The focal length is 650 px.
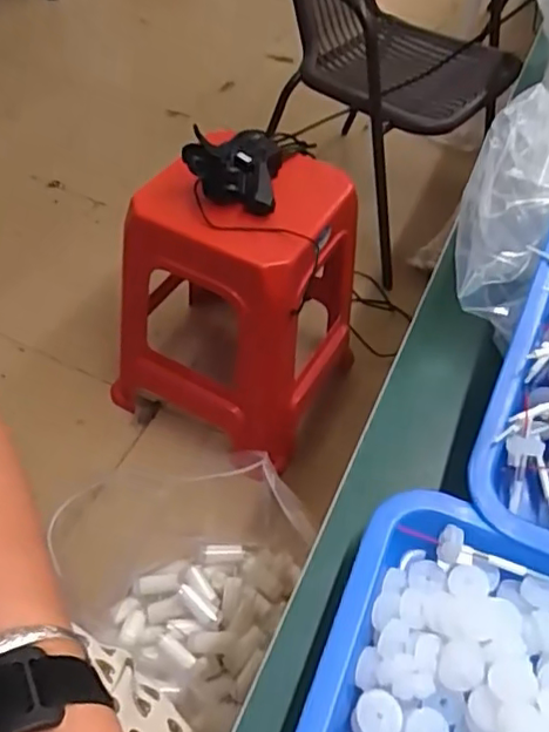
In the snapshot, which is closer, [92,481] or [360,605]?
[360,605]

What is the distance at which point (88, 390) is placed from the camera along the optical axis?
134.6 cm

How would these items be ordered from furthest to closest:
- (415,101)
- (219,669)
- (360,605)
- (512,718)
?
1. (415,101)
2. (219,669)
3. (360,605)
4. (512,718)

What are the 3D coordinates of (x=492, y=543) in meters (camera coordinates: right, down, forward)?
(0.121, 0.099, 0.372)

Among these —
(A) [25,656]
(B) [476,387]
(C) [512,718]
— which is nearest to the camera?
(A) [25,656]

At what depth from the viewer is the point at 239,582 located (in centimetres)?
68.7

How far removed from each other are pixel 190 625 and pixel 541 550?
0.40 m

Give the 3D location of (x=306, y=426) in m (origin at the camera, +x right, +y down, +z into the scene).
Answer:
(0.074, 0.143, 1.554)

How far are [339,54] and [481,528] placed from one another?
4.894 feet

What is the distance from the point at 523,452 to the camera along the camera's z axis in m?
0.39

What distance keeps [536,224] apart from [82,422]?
0.99 metres

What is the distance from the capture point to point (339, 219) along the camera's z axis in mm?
1125

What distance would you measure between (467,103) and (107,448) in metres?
1.15

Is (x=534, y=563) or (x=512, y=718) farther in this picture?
(x=534, y=563)

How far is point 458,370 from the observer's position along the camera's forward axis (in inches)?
19.05

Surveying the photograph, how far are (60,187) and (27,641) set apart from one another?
1664mm

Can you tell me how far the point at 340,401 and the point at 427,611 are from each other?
3.838ft

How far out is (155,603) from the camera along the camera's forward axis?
0.67 m

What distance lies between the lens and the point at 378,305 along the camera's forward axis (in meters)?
1.54

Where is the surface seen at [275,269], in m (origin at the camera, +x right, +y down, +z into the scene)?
(-0.001, -0.142, 0.955)

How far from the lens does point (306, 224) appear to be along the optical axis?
1.15 metres

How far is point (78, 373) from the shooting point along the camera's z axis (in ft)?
4.52
